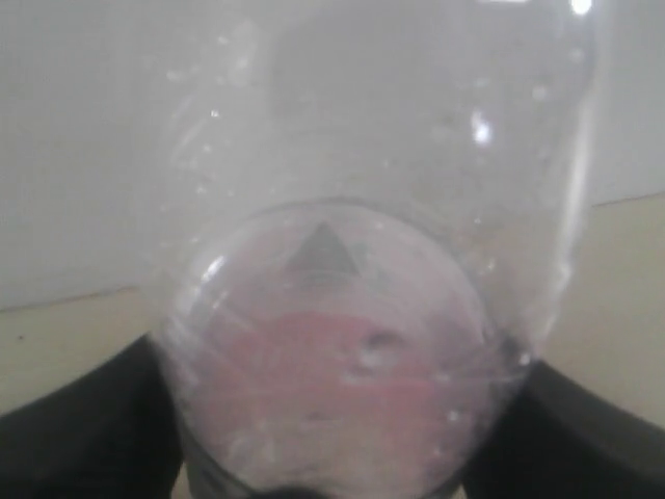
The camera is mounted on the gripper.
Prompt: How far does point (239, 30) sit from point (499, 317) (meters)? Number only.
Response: 0.186

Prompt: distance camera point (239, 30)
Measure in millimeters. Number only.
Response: 189

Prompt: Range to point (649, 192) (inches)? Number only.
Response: 14.4

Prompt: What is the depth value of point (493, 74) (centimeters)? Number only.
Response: 24.5

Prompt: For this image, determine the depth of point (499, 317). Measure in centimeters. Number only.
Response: 26.6

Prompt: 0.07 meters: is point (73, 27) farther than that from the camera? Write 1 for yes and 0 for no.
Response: 1

